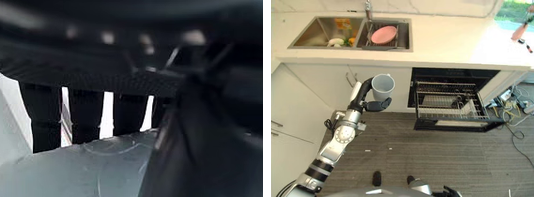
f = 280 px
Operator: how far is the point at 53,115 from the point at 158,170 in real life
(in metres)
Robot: 0.094
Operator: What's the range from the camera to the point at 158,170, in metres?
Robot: 0.062
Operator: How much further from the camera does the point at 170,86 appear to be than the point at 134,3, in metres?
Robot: 0.026
